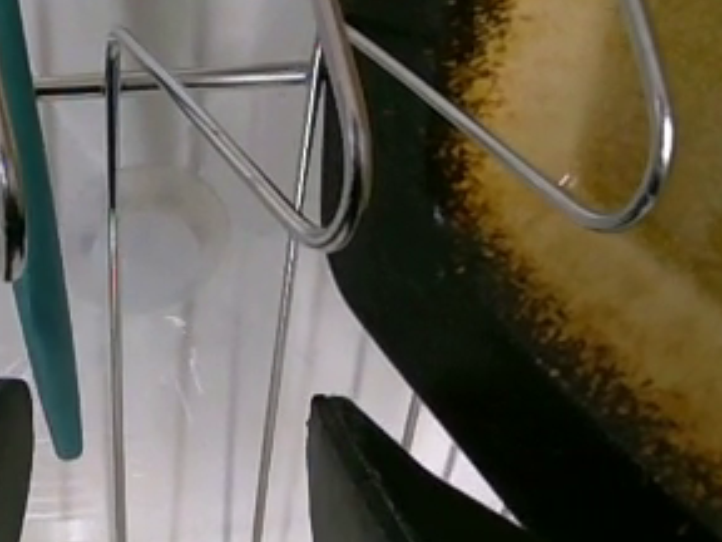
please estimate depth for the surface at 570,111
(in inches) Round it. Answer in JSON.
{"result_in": 5}

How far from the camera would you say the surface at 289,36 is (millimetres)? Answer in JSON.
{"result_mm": 185}

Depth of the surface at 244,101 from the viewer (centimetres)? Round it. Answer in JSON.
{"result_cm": 19}

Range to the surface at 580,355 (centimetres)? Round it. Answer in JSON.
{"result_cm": 13}

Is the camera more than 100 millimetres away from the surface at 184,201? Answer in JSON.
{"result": true}

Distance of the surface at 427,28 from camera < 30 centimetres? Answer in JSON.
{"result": true}

